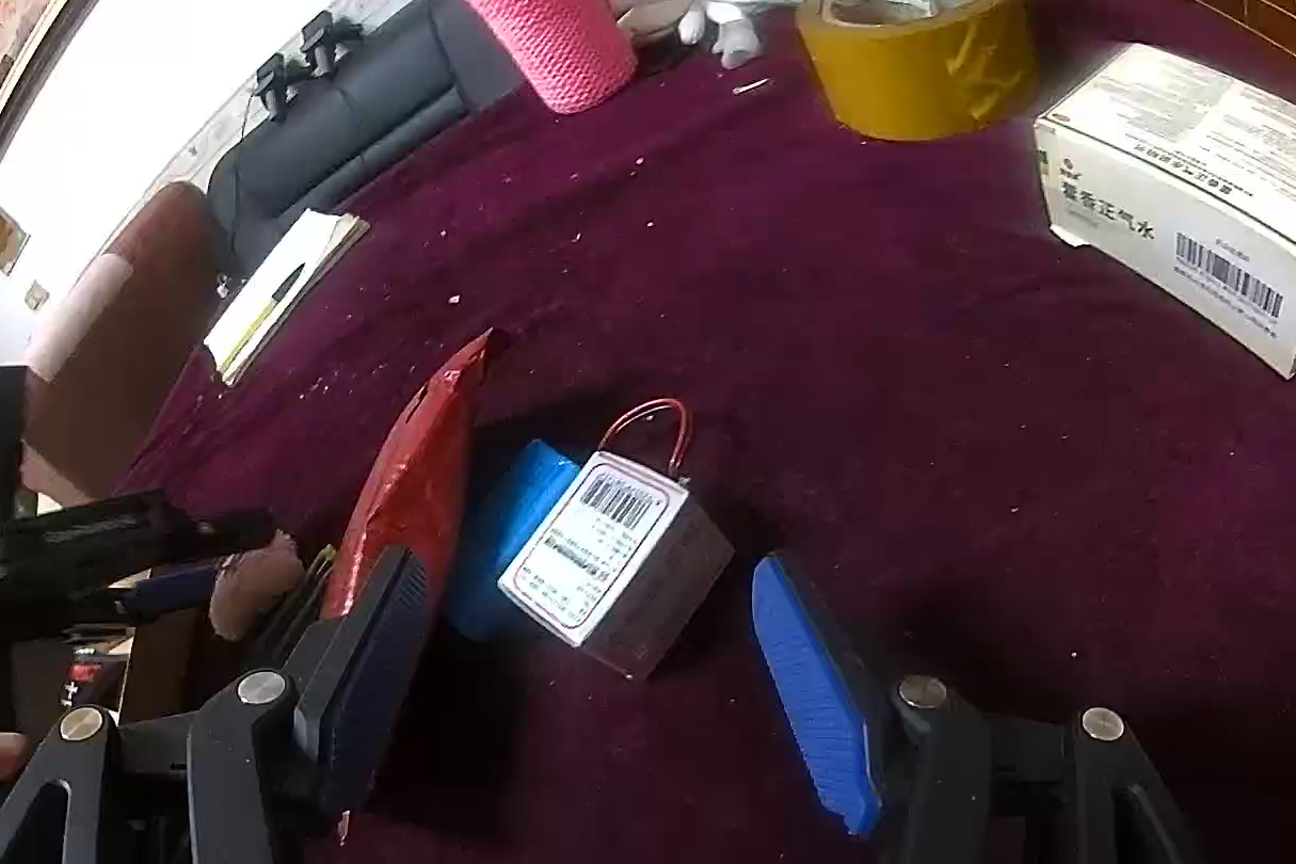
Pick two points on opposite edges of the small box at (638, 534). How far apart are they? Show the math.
Physical span ≈ 4.8 cm
Edges: (571, 484), (711, 589)
Apparent span = sqrt((711 - 571)^2 + (589 - 484)^2) = 175 px
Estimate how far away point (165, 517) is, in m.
0.201
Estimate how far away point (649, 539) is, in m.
0.154
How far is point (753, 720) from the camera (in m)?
0.142
